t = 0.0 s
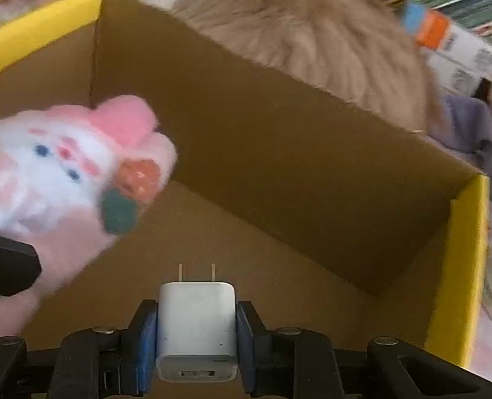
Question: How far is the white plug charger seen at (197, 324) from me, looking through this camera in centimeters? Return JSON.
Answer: {"result_cm": 12.4}

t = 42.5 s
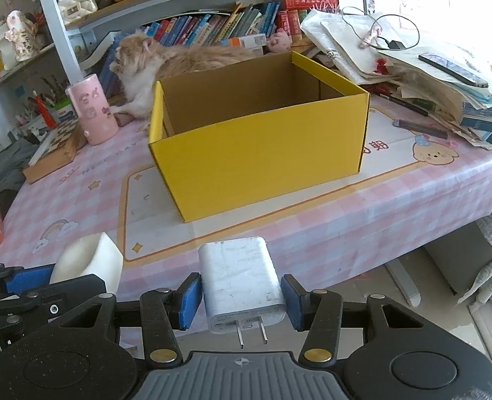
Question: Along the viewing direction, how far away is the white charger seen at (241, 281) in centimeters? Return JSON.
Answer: {"result_cm": 12.4}

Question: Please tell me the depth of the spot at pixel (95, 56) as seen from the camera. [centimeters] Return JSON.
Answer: {"result_cm": 58.8}

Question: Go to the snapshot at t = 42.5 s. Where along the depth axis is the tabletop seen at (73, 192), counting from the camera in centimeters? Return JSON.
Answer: {"result_cm": 41.4}

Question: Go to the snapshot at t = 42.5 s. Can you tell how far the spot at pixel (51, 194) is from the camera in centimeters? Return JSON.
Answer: {"result_cm": 43.2}

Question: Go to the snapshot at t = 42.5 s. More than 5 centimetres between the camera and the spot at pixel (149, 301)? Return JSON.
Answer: {"result": true}

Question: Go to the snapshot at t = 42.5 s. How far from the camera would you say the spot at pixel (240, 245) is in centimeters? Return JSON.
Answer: {"result_cm": 14.1}

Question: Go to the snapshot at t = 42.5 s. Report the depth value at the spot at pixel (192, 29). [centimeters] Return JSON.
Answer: {"result_cm": 66.0}

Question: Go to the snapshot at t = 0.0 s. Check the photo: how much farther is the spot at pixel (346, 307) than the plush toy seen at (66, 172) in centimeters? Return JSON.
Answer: {"result_cm": 13.2}

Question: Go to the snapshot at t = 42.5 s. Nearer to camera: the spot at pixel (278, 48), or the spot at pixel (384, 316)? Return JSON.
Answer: {"result": "spot at pixel (384, 316)"}

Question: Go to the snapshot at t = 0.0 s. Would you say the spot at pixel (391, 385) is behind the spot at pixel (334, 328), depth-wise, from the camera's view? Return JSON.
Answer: {"result": false}

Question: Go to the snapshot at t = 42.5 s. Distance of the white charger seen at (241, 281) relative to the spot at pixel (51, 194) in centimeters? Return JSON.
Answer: {"result_cm": 50.4}

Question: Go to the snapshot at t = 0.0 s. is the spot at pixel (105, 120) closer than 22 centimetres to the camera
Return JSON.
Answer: {"result": true}

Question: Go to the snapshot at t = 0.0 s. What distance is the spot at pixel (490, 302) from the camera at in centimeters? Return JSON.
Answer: {"result_cm": 31.3}

